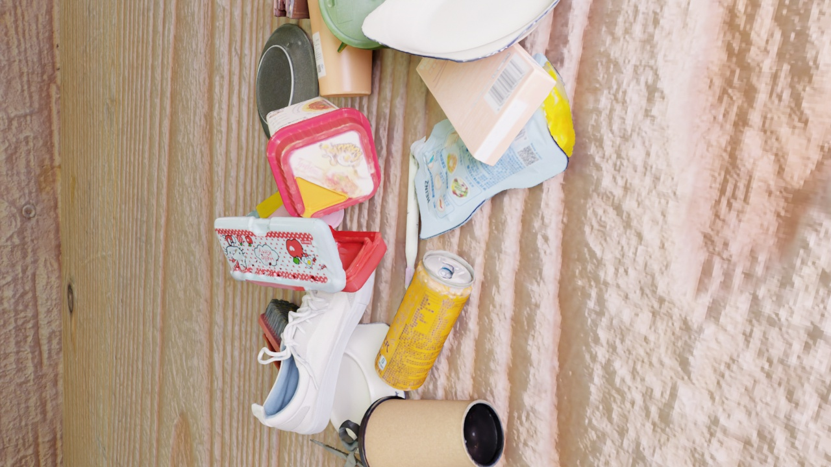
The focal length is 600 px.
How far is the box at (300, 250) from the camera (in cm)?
65.6
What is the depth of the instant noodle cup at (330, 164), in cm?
68.7
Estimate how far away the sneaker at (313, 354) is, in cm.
69.4
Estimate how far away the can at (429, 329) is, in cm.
60.0
